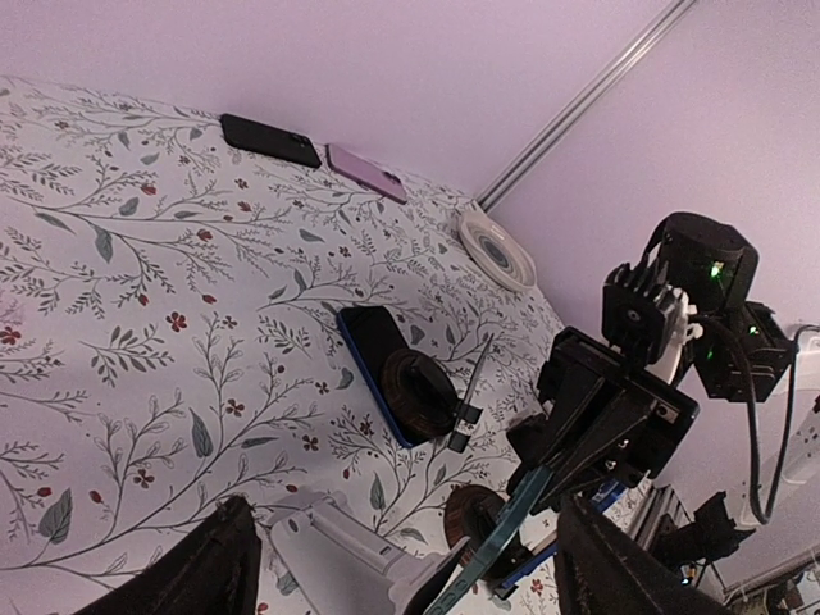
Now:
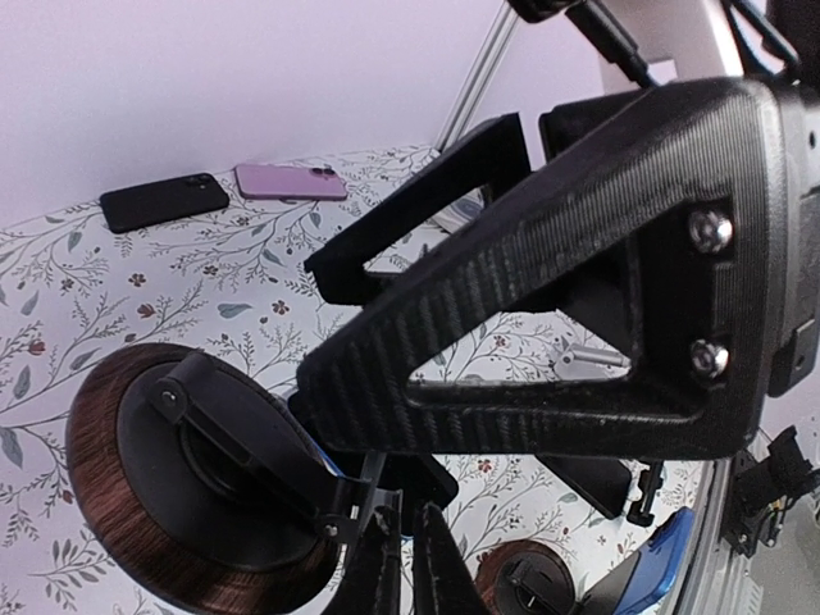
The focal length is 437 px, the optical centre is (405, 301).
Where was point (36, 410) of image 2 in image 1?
[136, 230]
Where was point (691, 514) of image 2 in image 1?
hidden
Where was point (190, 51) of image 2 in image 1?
[342, 38]
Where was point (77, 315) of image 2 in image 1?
[188, 184]
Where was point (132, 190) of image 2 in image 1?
[249, 122]
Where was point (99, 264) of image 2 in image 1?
[213, 159]
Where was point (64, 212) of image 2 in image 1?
[190, 111]
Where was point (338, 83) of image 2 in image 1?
[429, 114]
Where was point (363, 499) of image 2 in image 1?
moved
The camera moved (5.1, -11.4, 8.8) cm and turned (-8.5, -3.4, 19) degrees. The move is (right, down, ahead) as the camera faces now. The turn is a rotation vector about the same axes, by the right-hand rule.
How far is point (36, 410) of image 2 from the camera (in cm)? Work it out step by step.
In image 1: (136, 230)
Lens distortion: too large to triangulate
Estimated depth ≈ 23.8 cm
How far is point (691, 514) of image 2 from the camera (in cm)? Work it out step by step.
In image 1: hidden, so can't triangulate
Estimated depth ≈ 20.3 cm
